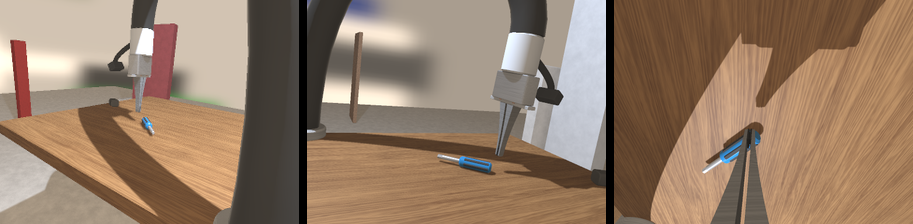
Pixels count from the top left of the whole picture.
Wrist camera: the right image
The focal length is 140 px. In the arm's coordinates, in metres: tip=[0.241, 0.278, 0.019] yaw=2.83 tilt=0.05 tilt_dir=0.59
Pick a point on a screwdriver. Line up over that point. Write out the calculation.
Screwdriver: at (730, 152)
Where the gripper would land: (752, 116)
Gap right in the picture: about -0.029 m
Gap up in the picture: about -0.042 m
Picture right, in the arm's axes = (cos(yaw), sin(yaw)) = (cos(2.83), sin(2.83)) = (-0.952, 0.307)
Picture up, in the arm's axes = (-sin(yaw), cos(yaw)) = (-0.307, -0.952)
Move = gap right * picture right + gap up * picture up = -0.029 * (-0.952, 0.307) + (-0.042) * (-0.307, -0.952) = (0.041, 0.031) m
Goal = tip + move = (0.241, 0.278) + (0.041, 0.031) = (0.282, 0.309) m
Distance to move = sqrt(0.041^2 + 0.031^2) = 0.051 m
Lined up to begin with (within 0.02 m)? 0.051 >= 0.02, so no
